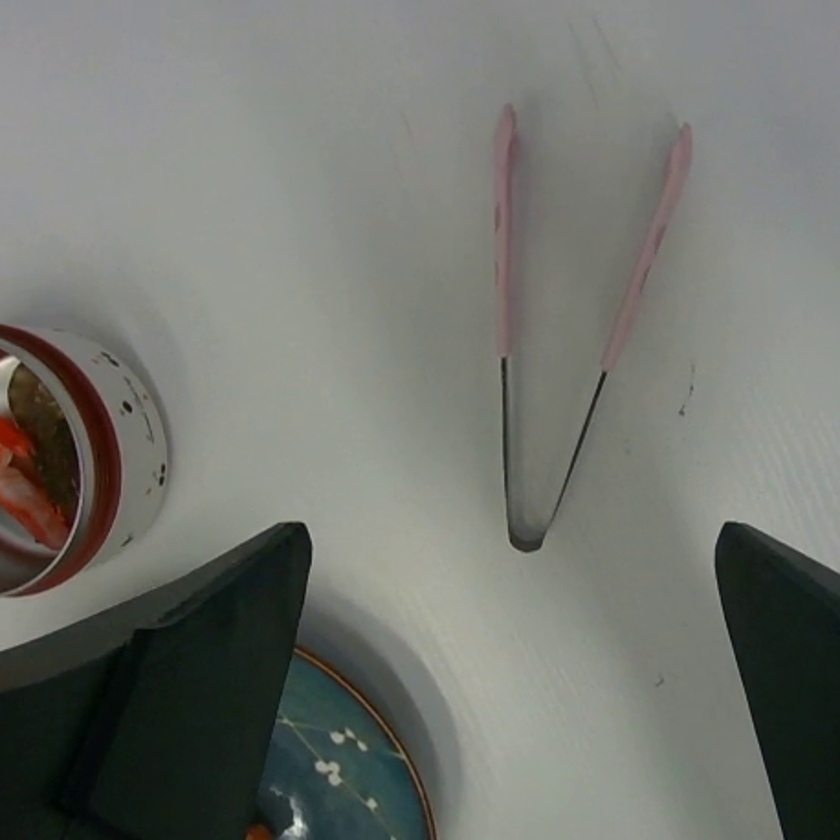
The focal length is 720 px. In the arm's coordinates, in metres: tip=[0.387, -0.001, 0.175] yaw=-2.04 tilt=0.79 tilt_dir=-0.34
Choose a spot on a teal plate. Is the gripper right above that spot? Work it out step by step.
Teal plate: pixel (342, 796)
Spot straight below the gripper: (564, 459)
Error right in the image ≈ -0.104 m
Error up in the image ≈ -0.159 m
Image right, in the arm's axes = (cos(yaw), sin(yaw)) = (cos(-2.04), sin(-2.04)) = (-0.452, -0.892)
Image up, in the arm's axes = (-sin(yaw), cos(yaw)) = (0.892, -0.452)
Move = error right · image right + error up · image up = -0.104 · (-0.452, -0.892) + (-0.159) · (0.892, -0.452) = (-0.095, 0.165) m
Goal = tip + move = (0.387, -0.001) + (-0.095, 0.165) = (0.292, 0.164) m
Distance to move = √((-0.095)² + 0.165²) = 0.190 m
Lined up (within 0.02 m)? 0.190 ≥ 0.02, so no
